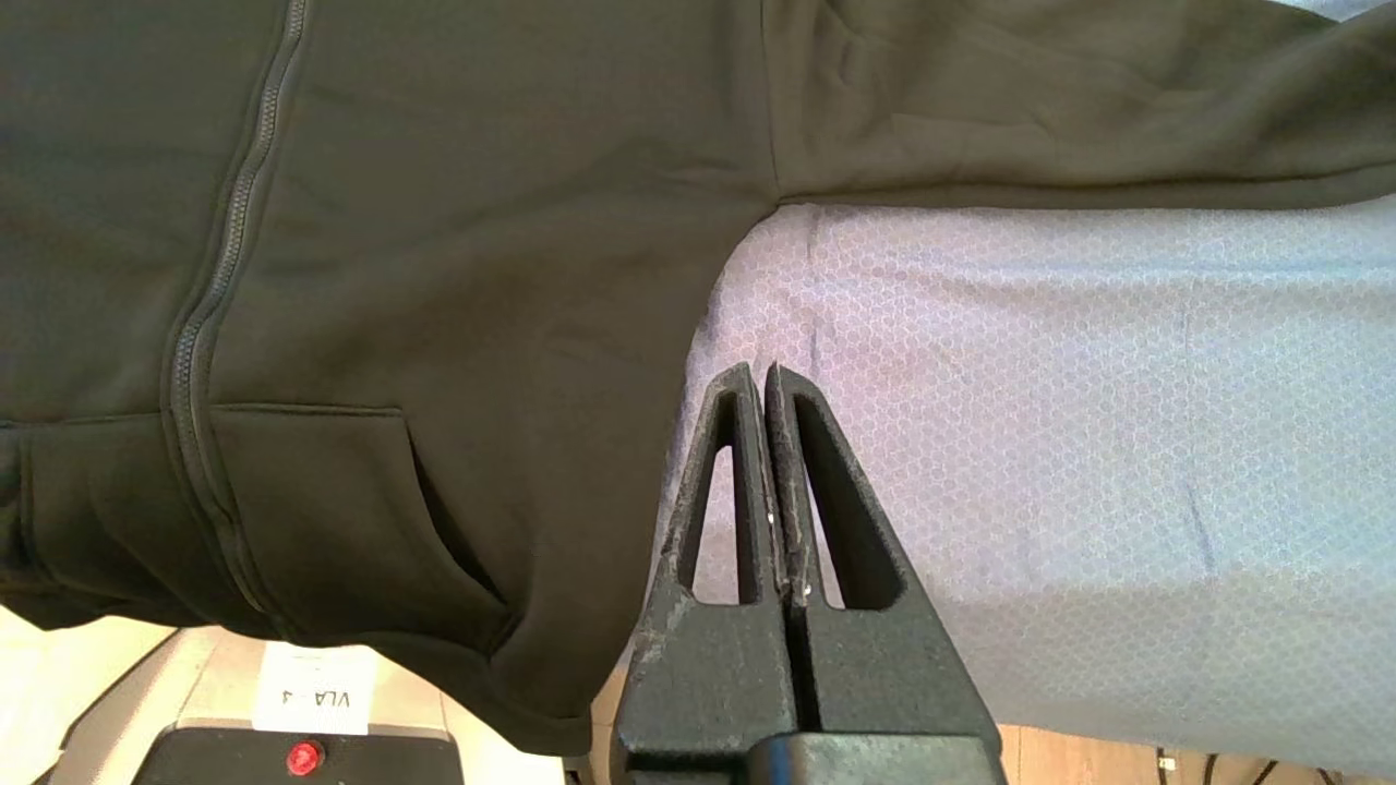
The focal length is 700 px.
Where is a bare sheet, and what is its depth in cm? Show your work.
Pixel: (1036, 382)
Opposite edges: (1036, 214), (1036, 724)
Size in the image = 724 - 214 = 510 px
True size ≈ 24.6 cm
Distance from the camera = focal length · true size / size in the image = 700 · 24.6 / 510 = 33.8 cm
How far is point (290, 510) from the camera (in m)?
0.340
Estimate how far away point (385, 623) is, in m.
0.374
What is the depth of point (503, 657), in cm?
36.0
